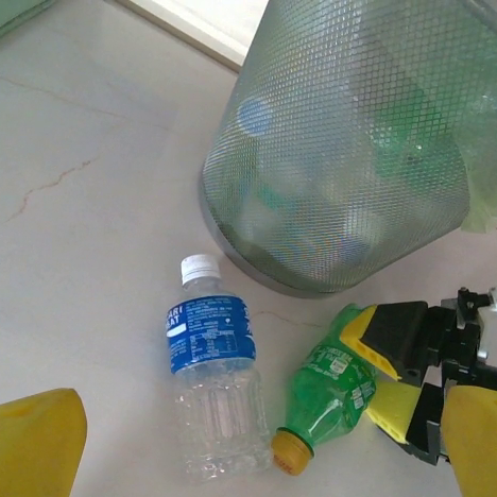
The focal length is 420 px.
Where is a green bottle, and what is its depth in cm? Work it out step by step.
Pixel: (330, 388)
Edge pixels: (300, 368), (362, 413)
Span in the image = √((362 - 300)² + (413 - 368)²) = 77 px
Physical span ≈ 5.9 cm
Distance from the camera = focal length × physical span / span in the image = 420 × 5.9 / 77 = 32.2 cm
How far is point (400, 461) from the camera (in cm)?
37.4
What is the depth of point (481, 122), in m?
0.195
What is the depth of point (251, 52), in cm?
29.7
